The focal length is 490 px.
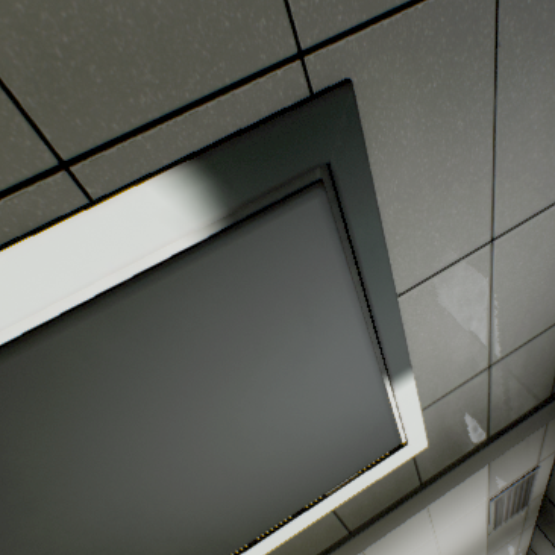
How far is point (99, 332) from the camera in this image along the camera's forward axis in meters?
1.18

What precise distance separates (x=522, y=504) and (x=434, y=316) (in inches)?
133

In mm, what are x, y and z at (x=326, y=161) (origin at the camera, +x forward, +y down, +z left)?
(1133, -261, -121)

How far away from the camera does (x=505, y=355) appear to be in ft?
6.99

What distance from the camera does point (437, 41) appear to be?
109 centimetres

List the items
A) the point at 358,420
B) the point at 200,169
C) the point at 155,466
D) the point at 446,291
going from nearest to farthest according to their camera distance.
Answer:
the point at 200,169
the point at 155,466
the point at 446,291
the point at 358,420

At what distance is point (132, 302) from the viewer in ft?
3.83

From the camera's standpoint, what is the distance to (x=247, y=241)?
3.91 ft

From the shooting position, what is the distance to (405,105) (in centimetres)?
116

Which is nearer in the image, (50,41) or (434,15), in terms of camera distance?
(50,41)

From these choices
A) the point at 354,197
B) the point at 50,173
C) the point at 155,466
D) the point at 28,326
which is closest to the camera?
the point at 50,173

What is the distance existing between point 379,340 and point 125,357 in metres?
0.80

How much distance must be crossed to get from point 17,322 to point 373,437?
4.78 feet

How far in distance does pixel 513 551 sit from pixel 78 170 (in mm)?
6408

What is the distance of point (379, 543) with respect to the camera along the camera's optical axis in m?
2.93

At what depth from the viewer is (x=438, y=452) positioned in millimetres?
2471

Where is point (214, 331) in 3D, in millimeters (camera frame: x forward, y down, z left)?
(1312, 146, 155)

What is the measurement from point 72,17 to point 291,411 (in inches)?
48.7

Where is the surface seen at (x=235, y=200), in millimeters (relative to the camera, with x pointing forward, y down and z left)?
(1105, -162, 81)

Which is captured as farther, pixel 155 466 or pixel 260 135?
pixel 155 466

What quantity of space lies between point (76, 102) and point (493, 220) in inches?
47.7

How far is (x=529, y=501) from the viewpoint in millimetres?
4010
